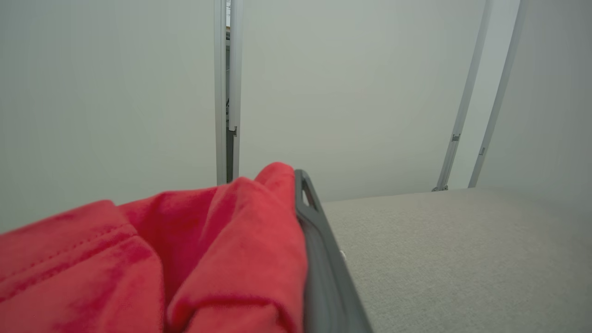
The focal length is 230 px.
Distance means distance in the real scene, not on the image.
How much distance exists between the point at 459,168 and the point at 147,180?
1.31 meters

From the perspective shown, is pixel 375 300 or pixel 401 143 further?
pixel 401 143

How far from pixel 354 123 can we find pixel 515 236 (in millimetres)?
579

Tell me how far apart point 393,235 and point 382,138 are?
1.981 ft

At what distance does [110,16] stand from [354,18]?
2.290ft

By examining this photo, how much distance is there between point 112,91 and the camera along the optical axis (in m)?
0.58

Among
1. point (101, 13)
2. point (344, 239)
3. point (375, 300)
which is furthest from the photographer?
point (101, 13)

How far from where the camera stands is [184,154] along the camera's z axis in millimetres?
695

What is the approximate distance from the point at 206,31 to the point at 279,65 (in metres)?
0.23

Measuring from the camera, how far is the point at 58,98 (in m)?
0.54

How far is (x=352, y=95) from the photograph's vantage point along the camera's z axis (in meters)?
0.83

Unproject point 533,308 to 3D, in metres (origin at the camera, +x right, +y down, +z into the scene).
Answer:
(0.325, 0.193, 0.279)

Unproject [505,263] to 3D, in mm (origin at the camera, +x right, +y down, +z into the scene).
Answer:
(358, 166, 361)

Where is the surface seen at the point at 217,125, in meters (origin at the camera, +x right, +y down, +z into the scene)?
(-0.237, -0.124, 0.705)

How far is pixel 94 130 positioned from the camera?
0.59 meters

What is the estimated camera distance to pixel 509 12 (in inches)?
31.90

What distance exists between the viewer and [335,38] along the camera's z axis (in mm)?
740

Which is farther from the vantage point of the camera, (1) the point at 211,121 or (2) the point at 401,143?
(2) the point at 401,143

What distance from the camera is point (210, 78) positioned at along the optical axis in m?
0.66

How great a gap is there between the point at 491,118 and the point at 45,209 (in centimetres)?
160.0

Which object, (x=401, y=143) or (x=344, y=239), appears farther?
(x=401, y=143)

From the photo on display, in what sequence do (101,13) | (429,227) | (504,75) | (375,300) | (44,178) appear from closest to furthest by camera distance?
(375,300) → (429,227) → (101,13) → (44,178) → (504,75)

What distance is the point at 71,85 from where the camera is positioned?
0.54m
